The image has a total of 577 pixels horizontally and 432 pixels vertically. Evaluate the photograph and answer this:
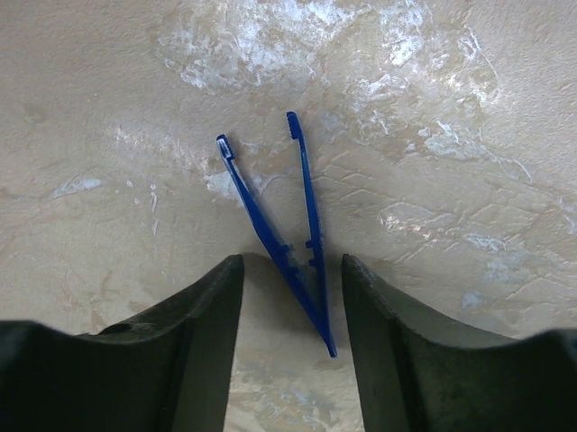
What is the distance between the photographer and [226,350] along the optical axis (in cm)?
11.3

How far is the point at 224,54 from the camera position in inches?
5.05

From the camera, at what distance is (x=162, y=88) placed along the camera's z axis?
0.438 feet

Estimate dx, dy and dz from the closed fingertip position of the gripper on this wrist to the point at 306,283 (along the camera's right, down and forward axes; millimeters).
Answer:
(6, 10, 7)

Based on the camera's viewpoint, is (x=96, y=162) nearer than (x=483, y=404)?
No

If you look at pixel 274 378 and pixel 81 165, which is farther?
pixel 274 378

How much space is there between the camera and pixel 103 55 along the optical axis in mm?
131

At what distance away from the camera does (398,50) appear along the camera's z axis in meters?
0.12

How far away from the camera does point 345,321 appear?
0.16m

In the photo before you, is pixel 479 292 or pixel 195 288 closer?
pixel 195 288

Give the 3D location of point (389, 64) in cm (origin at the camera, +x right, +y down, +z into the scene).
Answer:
(3.4, -5.6, 12.6)

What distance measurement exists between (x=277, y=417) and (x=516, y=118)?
175mm

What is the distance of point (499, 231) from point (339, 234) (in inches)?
2.56

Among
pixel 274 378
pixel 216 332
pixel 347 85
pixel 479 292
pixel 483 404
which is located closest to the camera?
pixel 483 404

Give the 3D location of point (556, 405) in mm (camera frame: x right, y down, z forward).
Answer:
(25, 17, 33)

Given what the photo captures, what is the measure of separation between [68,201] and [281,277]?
9.7 centimetres

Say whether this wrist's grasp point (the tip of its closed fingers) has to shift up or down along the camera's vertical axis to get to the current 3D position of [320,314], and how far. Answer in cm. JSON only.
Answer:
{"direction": "down", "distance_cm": 2.4}

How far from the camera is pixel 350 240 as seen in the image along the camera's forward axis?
0.15 m

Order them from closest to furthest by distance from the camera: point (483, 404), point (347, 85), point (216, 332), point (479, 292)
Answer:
point (483, 404)
point (216, 332)
point (347, 85)
point (479, 292)

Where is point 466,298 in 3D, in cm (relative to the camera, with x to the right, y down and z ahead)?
(7.5, 3.4, 15.4)

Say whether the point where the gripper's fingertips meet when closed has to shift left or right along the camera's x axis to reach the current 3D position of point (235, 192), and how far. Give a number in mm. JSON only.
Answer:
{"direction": "left", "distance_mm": 23}

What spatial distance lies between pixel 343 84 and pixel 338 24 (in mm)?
20

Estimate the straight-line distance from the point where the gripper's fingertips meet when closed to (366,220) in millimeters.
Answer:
36

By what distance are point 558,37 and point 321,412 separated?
18.8 centimetres

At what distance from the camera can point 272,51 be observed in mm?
127

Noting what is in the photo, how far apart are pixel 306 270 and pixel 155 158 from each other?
7.8 centimetres

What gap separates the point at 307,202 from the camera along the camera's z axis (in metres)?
0.14
